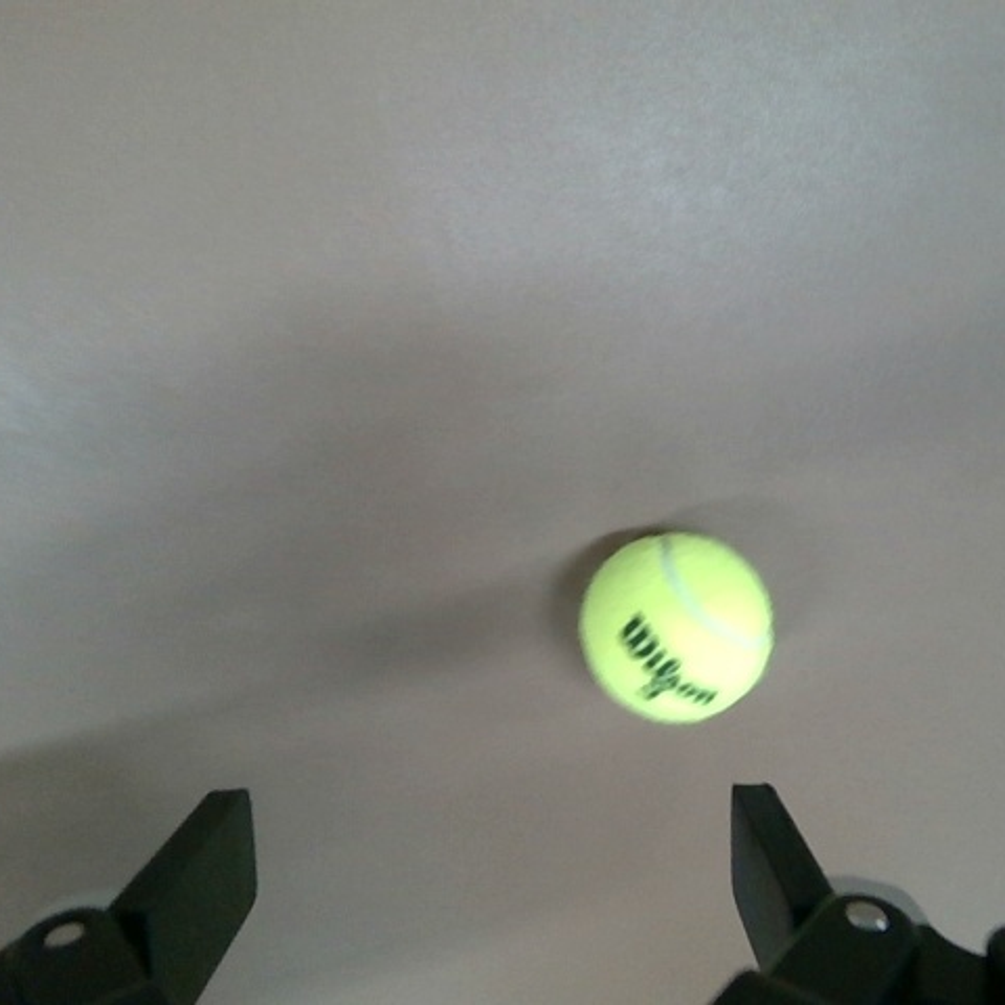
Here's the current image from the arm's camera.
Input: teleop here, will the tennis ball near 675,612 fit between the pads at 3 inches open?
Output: Yes.
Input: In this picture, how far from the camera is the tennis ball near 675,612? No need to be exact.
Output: Approximately 27 centimeters.
